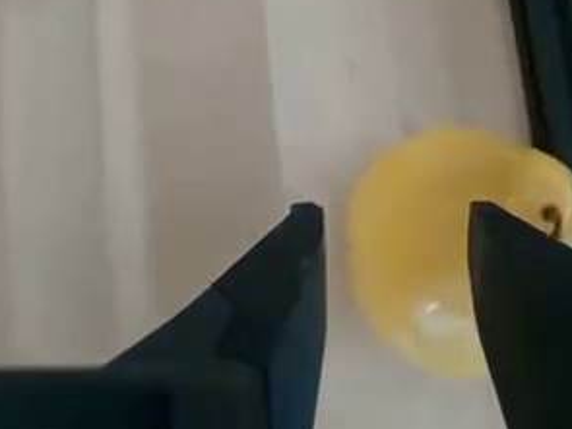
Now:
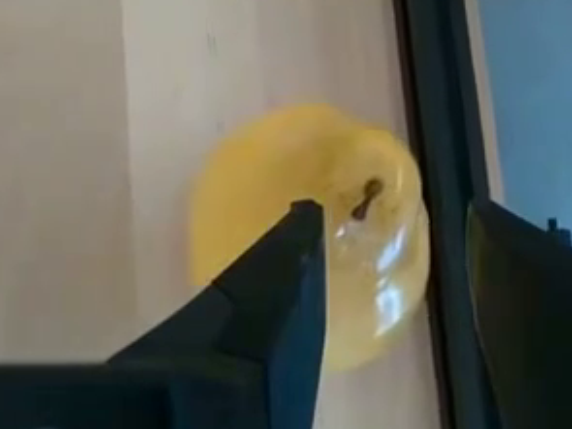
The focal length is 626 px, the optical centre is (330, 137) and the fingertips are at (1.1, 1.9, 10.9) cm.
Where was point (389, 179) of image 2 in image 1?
[562, 205]
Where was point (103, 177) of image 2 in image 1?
[259, 199]
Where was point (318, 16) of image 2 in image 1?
[445, 36]
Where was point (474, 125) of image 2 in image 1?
out of view
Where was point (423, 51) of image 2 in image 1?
[546, 66]
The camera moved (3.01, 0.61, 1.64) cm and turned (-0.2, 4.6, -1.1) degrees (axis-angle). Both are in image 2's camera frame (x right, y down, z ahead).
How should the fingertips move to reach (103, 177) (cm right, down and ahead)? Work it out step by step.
Match in image 1: (259, 199)
Lens distortion: small
With the camera's turn undone = (259, 199) rotated by (0.2, -4.6, 1.1) degrees = (206, 196)
Parallax in x = 206 - 103 = 103 px
Pixels from centre = 206 - 330 = -124 px
Depth = (focal length × move right - pixels from centre × move ahead) / parallax = (626 × 3.01 - (-124) × 1.64) / 103 = (1884.26 - (-203.36)) / 103 = 2087.62 / 103 = 20.3 cm
Right of the camera = (x - centre x) × depth / focal length = (103 - 330) × 20.3 / 626 = -7.4 cm
Down from the camera = (y - centre y) × depth / focal length = (177 - 137) × 20.3 / 626 = 1.3 cm
From the fingertips = (right, down, depth) - fingertips = (-7.4, 1.3, 20.3) - (1.1, 1.9, 10.9) = (-8.5, -0.6, 9.4) cm
Between the fingers? no
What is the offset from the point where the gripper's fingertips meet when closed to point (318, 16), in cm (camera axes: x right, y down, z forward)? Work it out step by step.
Match in image 1: (445, 36)
Lens distortion: small
With the camera's turn undone = (445, 36) rotated by (0.2, -4.6, 1.1) degrees = (396, 37)
Parallax in x = 396 - 318 = 78 px
Pixels from centre = 396 - 330 = 66 px
Depth = (focal length × move right - pixels from centre × move ahead) / parallax = (626 × 3.01 - 66 × 1.64) / 78 = (1884.26 - 108.24) / 78 = 1776.02 / 78 = 22.8 cm
Right of the camera = (x - centre x) × depth / focal length = (318 - 330) × 22.8 / 626 = -0.4 cm
Down from the camera = (y - centre y) × depth / focal length = (16 - 137) × 22.8 / 626 = -4.4 cm
From the fingertips = (right, down, depth) - fingertips = (-0.4, -4.4, 22.8) - (1.1, 1.9, 10.9) = (-1.5, -6.3, 11.9) cm
Between the fingers? no
